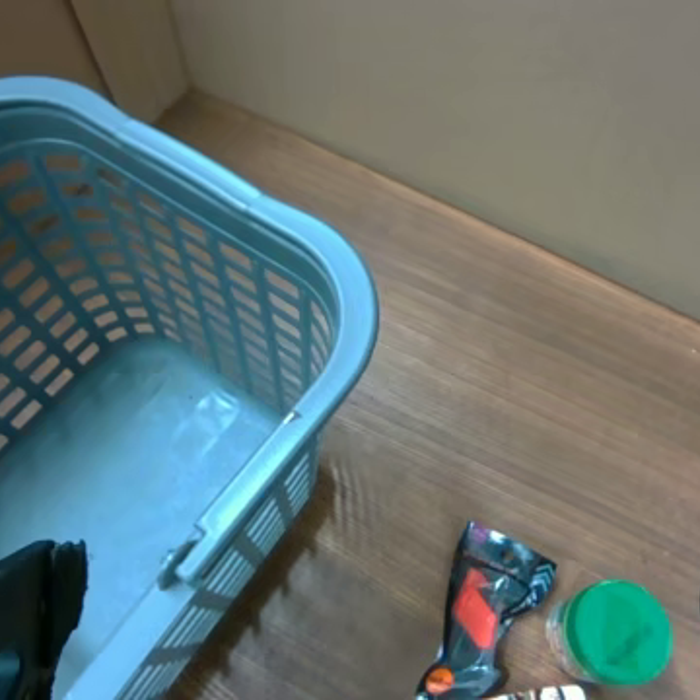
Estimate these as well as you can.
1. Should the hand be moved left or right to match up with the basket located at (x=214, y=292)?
left
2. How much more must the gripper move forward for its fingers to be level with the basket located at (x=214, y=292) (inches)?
13.7 inches
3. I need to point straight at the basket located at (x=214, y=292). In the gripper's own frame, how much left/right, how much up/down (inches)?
left: 4.9 inches / down: 3.4 inches
